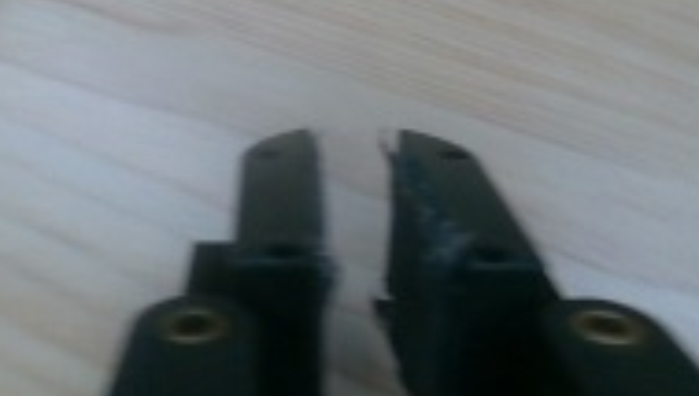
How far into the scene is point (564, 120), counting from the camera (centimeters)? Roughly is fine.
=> 14 cm
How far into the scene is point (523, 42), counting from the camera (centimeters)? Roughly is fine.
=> 14 cm
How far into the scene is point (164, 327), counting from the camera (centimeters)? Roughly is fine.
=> 7 cm
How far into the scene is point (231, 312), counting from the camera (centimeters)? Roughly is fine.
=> 7 cm
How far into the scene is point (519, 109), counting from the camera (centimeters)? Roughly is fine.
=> 14 cm
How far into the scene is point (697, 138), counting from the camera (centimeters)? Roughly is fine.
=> 14 cm
